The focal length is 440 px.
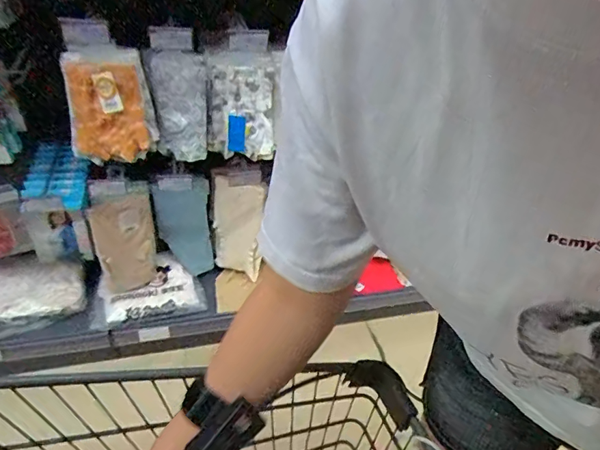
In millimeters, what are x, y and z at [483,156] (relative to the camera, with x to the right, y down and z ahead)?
(89, -33, 216)

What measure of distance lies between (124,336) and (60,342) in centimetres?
16.6

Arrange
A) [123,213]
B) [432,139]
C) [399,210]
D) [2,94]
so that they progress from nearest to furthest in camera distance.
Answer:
[432,139] → [399,210] → [2,94] → [123,213]

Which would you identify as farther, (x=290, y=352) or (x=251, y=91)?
(x=251, y=91)

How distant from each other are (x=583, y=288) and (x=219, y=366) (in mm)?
302

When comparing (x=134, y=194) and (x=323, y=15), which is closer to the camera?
(x=323, y=15)

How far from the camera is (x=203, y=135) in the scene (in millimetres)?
1065

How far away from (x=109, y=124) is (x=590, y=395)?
979 mm

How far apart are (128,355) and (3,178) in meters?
0.572

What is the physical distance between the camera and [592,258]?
202 mm

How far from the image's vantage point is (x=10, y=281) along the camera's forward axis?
118.0 centimetres

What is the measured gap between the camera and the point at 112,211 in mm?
1110

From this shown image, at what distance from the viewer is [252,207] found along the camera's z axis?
1.255m

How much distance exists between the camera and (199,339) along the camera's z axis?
53.07 inches

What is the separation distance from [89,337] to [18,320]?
0.182m

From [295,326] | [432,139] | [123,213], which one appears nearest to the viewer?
[432,139]

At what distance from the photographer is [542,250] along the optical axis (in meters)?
0.218

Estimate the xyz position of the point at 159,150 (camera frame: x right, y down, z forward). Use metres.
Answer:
(-0.342, -0.182, 1.080)

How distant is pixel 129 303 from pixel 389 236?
1.121 metres

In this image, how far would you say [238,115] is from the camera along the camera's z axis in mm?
1040

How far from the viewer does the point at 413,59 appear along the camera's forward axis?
228 millimetres

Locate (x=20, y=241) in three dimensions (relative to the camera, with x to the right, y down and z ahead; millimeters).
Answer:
(-703, 40, 1118)

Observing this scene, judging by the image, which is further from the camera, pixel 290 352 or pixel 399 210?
pixel 290 352
